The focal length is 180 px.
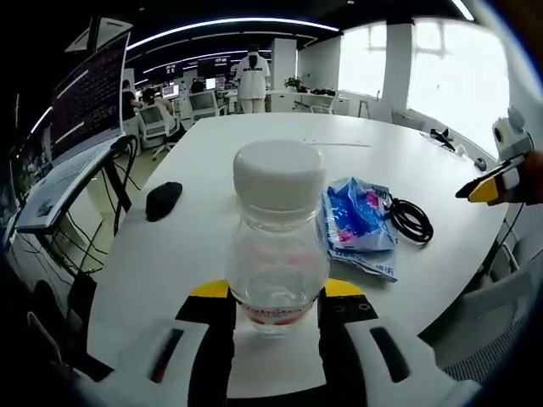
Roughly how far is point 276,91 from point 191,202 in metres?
3.340

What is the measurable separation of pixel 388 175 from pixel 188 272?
1.655 ft

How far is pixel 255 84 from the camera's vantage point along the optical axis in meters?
2.331

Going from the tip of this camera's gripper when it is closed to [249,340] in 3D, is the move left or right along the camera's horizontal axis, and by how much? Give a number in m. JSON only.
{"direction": "left", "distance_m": 0.027}

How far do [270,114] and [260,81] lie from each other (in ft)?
6.392

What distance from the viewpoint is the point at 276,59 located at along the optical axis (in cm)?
461.0

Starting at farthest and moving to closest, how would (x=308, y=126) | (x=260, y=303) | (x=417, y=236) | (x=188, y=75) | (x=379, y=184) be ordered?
(x=188, y=75) → (x=308, y=126) → (x=379, y=184) → (x=417, y=236) → (x=260, y=303)

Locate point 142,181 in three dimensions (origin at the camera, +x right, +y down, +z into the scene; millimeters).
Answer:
(-1716, -271, 1801)

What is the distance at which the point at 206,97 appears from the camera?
87.42 inches

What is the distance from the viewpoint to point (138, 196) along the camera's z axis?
32.7 centimetres

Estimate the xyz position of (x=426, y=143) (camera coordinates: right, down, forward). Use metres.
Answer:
(0.994, -0.391, 0.838)

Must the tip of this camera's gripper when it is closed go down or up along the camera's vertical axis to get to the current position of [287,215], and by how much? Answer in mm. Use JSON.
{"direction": "up", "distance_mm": 46}

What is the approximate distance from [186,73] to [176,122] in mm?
1205

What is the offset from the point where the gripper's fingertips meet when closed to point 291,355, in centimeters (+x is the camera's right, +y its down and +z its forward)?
(1.6, 10.2, 0.5)

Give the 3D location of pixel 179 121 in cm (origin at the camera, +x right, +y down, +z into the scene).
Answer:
(-158.0, -129.9, 236.1)

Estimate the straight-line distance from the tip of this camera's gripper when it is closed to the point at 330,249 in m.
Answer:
0.114

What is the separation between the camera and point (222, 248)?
0.237 metres

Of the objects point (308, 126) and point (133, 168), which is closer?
point (308, 126)

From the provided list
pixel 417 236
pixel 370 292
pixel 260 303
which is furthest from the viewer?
pixel 417 236

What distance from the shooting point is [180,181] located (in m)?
0.373

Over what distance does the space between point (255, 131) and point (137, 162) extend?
2.814 meters

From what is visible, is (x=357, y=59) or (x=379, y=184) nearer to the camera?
(x=379, y=184)

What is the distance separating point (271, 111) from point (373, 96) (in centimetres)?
218.1

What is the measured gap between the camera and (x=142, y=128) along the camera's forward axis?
2.029m

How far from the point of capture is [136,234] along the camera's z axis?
24.1 cm

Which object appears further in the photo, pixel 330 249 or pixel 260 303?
pixel 330 249

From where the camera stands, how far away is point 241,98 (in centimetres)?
249.4
